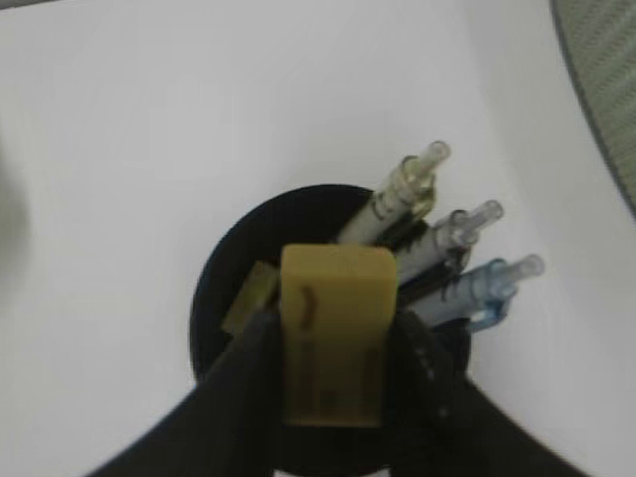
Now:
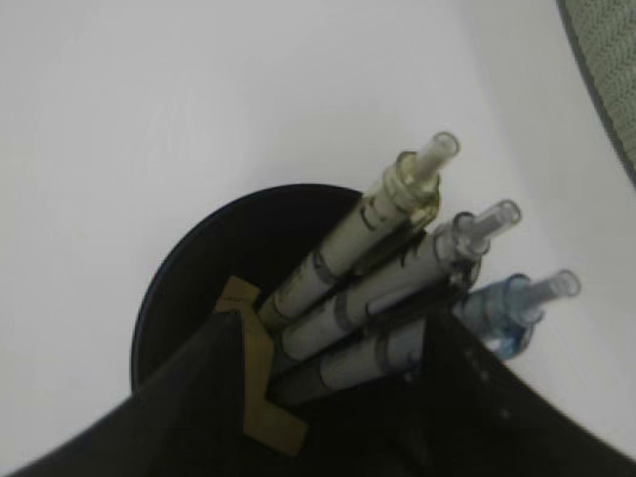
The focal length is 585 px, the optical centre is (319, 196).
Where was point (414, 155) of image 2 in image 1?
[415, 159]
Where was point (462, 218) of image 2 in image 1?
[457, 215]
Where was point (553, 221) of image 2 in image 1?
[544, 219]
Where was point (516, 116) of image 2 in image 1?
[512, 125]
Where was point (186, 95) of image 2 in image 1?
[221, 105]
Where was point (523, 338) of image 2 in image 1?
[501, 309]
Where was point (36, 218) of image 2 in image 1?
[93, 212]
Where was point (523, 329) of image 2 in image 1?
[501, 302]
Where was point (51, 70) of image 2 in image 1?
[105, 83]
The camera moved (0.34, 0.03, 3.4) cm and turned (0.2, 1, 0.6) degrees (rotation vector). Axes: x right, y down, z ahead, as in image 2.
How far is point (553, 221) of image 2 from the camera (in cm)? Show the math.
Same point in image 1: (544, 219)
Lens distortion: small
Corrected for the turn = (544, 219) rotated by (-0.2, -1, -0.6) degrees = (533, 219)
Shift in x = 533 − 553 = -20 px
Pixels from centre = 533 − 319 = 214 px
Depth = (focal length × move right − pixels from centre × move ahead) / shift = (585 × 0.34 − 214 × 3.4) / (-20) = (198.9 − 727.6) / (-20) = -528.7 / (-20) = 26.4 cm
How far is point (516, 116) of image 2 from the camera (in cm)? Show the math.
Same point in image 1: (512, 125)
Lens distortion: small
Corrected for the turn = (512, 125) rotated by (-0.2, -1, -0.6) degrees = (500, 126)
Shift in x = 500 − 516 = -16 px
Pixels from centre = 500 − 319 = 181 px
Depth = (focal length × move right − pixels from centre × move ahead) / shift = (585 × 0.34 − 181 × 3.4) / (-16) = (198.9 − 615.4) / (-16) = -416.5 / (-16) = 26.0 cm
